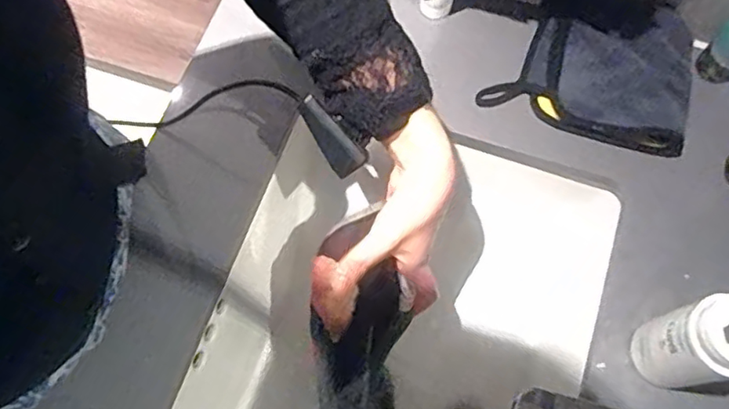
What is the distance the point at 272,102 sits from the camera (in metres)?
0.596

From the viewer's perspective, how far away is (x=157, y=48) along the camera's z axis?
1.640 metres

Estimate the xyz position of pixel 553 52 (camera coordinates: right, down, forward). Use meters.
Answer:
(0.187, -0.150, 0.602)

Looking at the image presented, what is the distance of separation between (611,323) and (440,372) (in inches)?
8.34

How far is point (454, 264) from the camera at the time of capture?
0.676 metres

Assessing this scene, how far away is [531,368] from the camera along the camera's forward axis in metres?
0.638

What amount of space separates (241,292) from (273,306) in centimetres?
7.0

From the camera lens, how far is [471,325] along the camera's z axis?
0.665 meters

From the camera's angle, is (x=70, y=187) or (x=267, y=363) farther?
(x=267, y=363)

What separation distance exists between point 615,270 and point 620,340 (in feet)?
0.214

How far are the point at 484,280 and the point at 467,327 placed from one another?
56 millimetres

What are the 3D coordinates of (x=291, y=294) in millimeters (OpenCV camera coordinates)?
(-82, 101, 659)

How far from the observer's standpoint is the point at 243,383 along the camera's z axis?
2.042 feet

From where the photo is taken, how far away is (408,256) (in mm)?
484

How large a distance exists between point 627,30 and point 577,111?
3.86 inches

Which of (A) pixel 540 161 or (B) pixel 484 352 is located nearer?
(A) pixel 540 161

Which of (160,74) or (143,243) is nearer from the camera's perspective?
(143,243)

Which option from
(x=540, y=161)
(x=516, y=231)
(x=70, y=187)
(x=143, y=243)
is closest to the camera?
(x=70, y=187)

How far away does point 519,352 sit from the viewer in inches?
25.45

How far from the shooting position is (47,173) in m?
0.287

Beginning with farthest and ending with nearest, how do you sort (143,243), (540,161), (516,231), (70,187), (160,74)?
(160,74) > (516,231) > (540,161) > (143,243) > (70,187)

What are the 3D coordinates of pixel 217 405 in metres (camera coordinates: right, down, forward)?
(-0.149, 0.204, 0.590)

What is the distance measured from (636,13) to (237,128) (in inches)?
15.96
